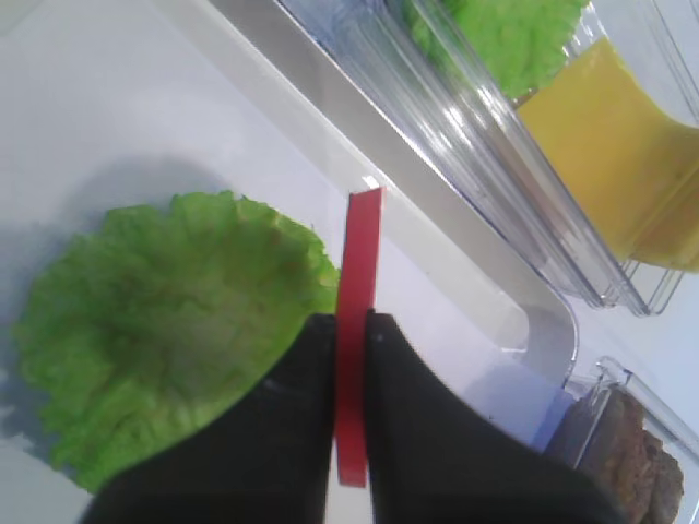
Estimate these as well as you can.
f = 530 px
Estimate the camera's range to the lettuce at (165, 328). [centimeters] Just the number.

18.6

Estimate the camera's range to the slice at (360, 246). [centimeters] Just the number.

12.6

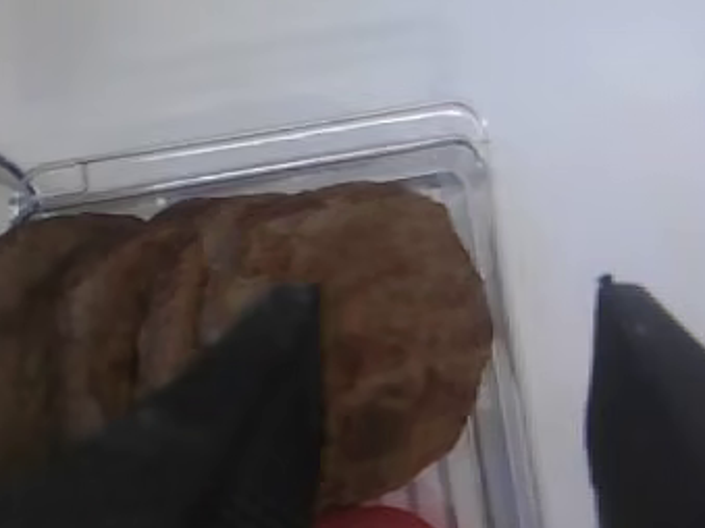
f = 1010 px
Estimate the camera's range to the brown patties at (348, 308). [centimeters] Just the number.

28.6

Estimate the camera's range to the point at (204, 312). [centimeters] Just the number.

27.1

